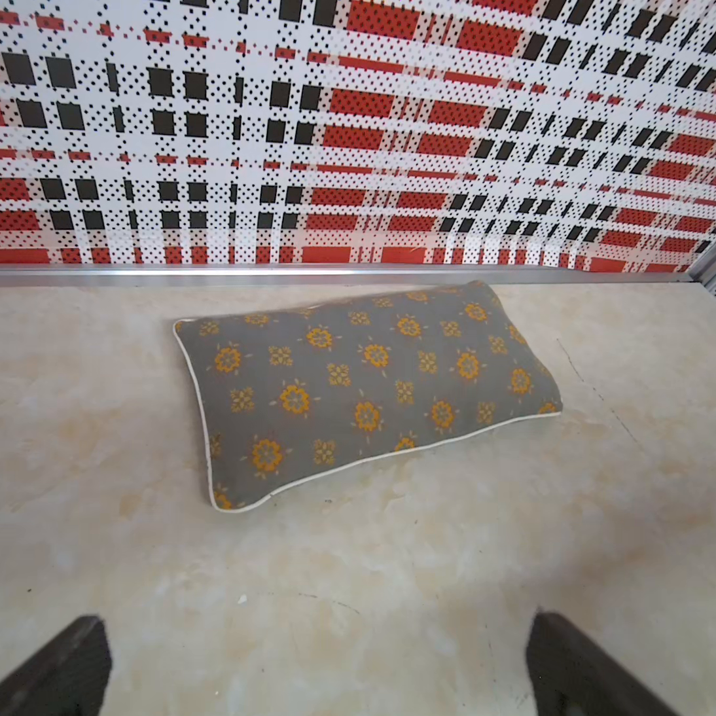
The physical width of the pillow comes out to 15.2 cm.
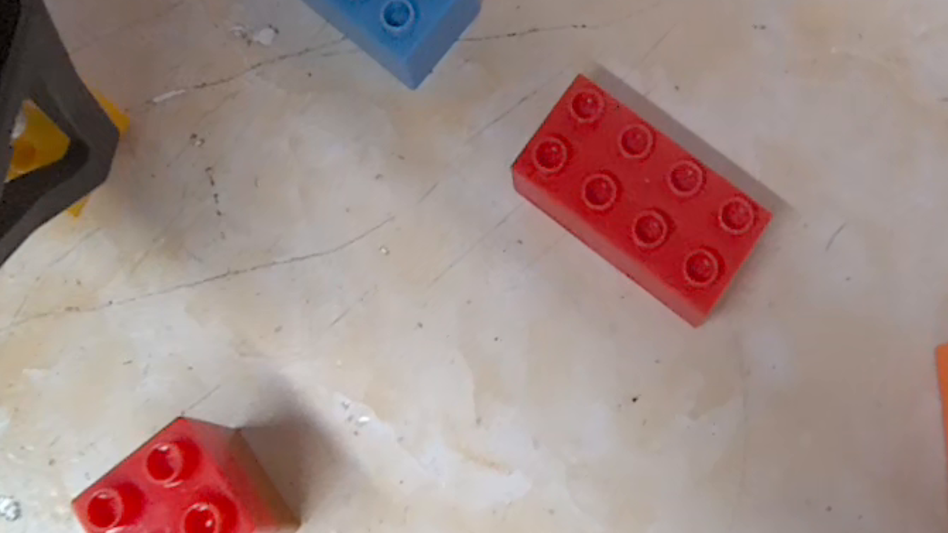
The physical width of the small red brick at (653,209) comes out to 3.5 cm.
